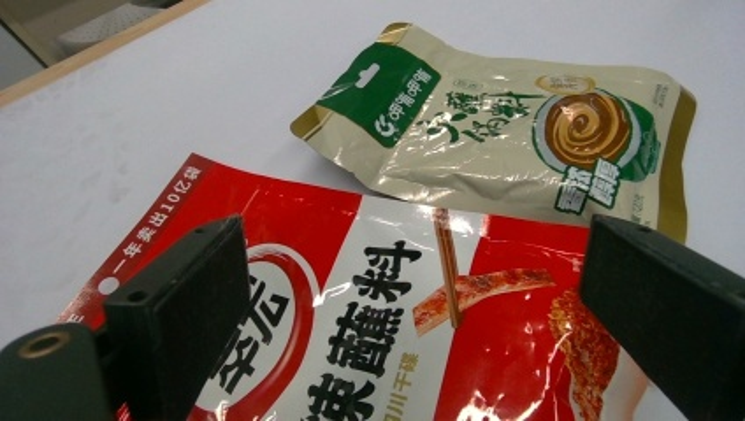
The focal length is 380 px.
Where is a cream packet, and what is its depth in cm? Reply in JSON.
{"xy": [531, 139], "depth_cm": 17.6}
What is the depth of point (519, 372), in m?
0.119
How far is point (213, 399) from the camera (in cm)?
14.3
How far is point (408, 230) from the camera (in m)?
0.166
